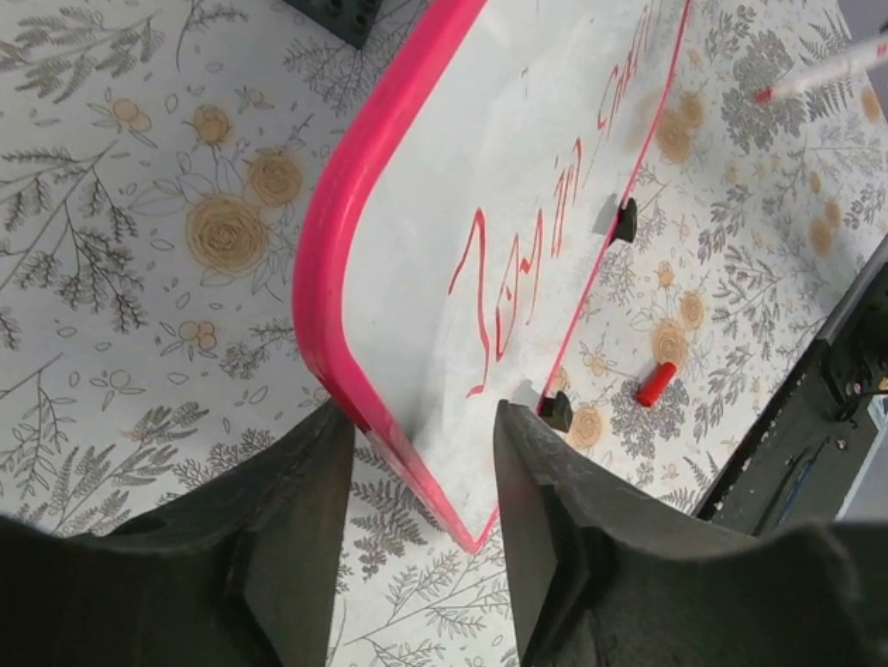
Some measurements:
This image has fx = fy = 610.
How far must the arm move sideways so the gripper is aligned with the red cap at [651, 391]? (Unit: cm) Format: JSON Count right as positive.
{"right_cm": 15.8}
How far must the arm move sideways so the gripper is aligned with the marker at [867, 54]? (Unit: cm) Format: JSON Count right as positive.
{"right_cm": 16.9}
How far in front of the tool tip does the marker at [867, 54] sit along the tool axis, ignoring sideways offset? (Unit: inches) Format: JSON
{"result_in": 6.0}
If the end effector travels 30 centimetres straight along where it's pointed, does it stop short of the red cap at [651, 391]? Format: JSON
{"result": false}
